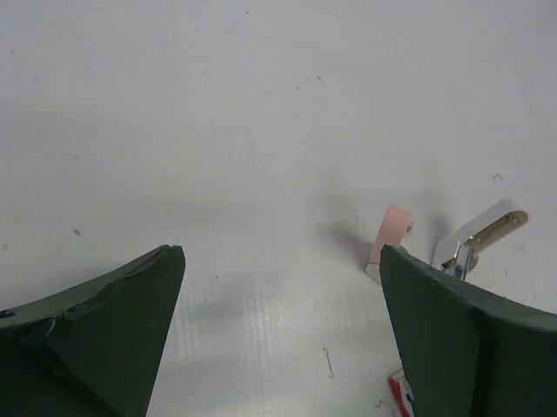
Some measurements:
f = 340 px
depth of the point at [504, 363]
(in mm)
Roughly 65 mm from the viewpoint.

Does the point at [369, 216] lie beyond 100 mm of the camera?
yes

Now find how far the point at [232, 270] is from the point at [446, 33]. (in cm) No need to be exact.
Just about 40 cm.

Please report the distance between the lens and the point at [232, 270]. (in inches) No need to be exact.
Around 9 in.

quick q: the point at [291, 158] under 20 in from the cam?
yes

